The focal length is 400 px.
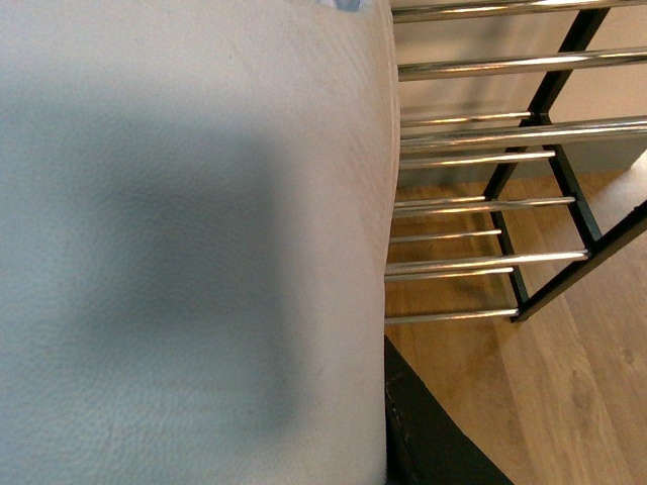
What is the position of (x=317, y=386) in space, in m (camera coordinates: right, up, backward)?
(-0.001, -0.023, -0.068)

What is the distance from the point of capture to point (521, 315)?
56.2 centimetres

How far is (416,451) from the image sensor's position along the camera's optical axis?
0.205 feet

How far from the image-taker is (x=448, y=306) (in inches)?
23.09

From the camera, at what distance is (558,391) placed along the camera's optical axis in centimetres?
52.7

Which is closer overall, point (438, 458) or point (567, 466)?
point (438, 458)

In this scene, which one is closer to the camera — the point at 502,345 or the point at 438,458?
the point at 438,458

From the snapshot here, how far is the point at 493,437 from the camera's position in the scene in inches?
19.84

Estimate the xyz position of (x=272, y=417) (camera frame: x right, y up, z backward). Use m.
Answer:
(-0.008, -0.027, -0.064)

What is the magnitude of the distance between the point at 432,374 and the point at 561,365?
0.177 m

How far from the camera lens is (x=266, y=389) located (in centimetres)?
6.5

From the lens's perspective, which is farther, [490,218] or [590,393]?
[490,218]

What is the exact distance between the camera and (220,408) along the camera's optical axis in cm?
6.4

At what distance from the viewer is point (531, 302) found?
0.548m

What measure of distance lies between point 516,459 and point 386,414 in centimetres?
53.5

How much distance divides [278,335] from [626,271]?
69.7 centimetres
